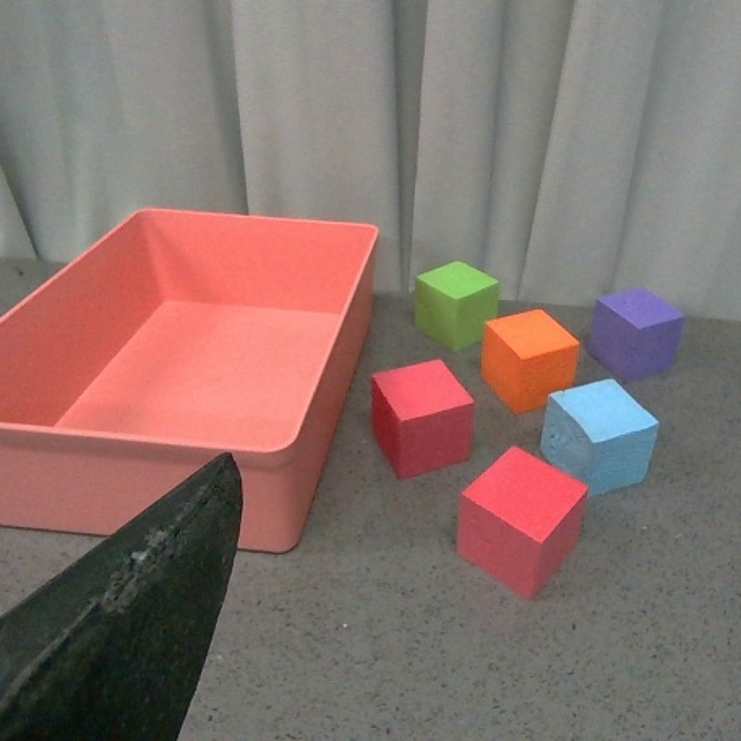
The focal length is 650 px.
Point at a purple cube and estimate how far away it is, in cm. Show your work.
Pixel: (636, 328)
Opposite edges: (592, 329), (677, 342)
Span in pixels = sqrt((677 - 592)^2 + (342 - 329)^2) = 86 px
Actual span ≈ 7.9 cm
Depth = focal length * actual span / span in pixels = 650 * 7.9 / 86 = 59.7 cm
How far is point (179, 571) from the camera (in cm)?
7.9
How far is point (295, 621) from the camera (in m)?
0.379
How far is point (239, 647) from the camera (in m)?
0.364
